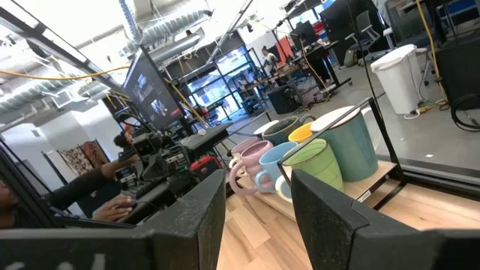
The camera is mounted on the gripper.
[request] Must the jaws be moved left so they line up with the green mug at (313,160)?
(A) No
(B) Yes
[reply] A
[request] left shift needed to align gripper with the blue mug at (271,172)?
(A) Yes
(B) No
[reply] B
[request] remaining TCP advance to the green mug at (313,160)?
(A) 51cm
(B) 36cm
(C) 25cm
[reply] C
